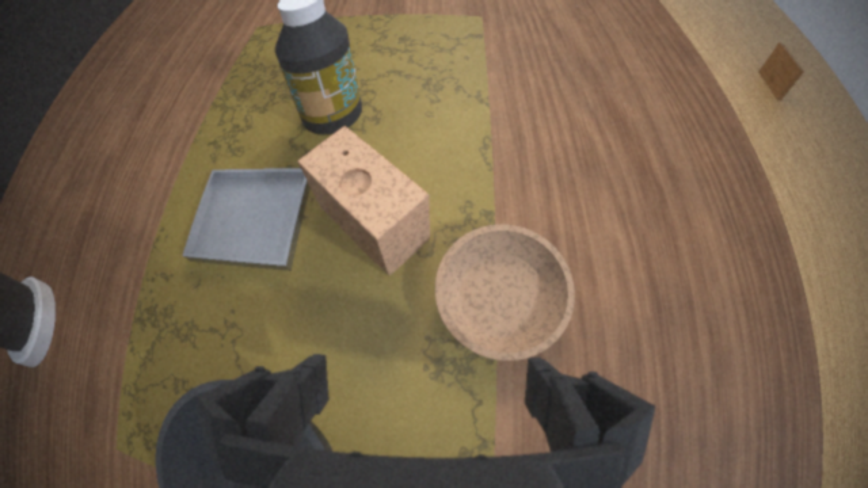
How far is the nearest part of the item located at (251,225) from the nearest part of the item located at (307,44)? 1.7 inches
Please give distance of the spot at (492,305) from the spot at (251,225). 7.1 inches
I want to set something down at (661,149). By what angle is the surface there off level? 0°
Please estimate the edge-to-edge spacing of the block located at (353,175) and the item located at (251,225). 0.5 inches
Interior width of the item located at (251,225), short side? 2.8 inches
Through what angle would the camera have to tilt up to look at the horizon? 66°
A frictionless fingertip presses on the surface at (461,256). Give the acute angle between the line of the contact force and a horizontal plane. 40°
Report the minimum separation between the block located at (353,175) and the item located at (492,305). 0.7 inches
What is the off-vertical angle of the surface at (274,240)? 90°
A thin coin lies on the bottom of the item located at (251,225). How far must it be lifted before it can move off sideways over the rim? 0.3 inches
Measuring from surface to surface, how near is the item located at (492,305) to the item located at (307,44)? 5.5 inches
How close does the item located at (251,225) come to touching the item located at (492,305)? 3.9 inches
